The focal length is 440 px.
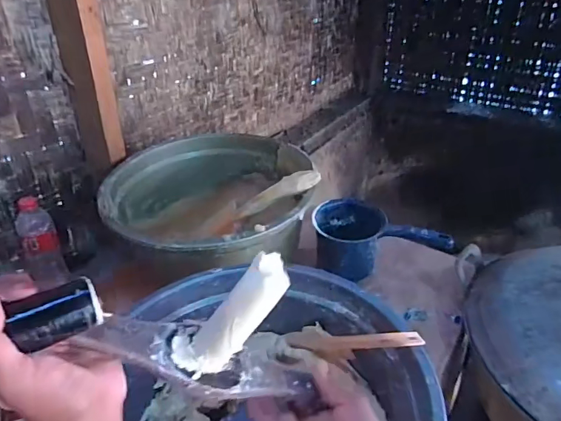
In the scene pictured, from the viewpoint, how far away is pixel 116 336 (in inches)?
13.58

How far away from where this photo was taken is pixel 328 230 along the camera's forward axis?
92.0 cm

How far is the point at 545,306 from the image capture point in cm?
66.1

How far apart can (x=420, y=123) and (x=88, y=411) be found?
2071mm

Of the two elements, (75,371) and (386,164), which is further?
(386,164)

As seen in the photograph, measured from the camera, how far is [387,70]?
206.9cm

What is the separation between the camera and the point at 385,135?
2.177 metres

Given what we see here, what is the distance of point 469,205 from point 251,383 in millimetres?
2037

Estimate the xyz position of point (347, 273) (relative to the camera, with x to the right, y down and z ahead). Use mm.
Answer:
(133, 123, 851)

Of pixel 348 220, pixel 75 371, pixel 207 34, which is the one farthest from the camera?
pixel 207 34

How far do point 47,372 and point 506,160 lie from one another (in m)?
2.130

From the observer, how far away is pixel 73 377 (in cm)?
28.9

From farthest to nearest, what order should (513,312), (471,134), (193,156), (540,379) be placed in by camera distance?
1. (471,134)
2. (193,156)
3. (513,312)
4. (540,379)

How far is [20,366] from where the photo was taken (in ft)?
0.879

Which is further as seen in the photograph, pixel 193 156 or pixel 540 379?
pixel 193 156

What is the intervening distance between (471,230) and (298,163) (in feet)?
4.858

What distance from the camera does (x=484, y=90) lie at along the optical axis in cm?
188.4

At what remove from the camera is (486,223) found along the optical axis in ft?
6.705

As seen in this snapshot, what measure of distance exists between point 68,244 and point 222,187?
1.267ft

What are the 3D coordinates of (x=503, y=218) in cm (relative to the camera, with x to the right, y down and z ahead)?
(104.1, 3.8, 198.8)

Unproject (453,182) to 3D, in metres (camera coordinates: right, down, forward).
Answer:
(0.882, -0.141, 2.181)

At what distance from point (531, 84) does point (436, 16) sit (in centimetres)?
49.4

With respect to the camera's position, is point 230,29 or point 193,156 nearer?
point 193,156
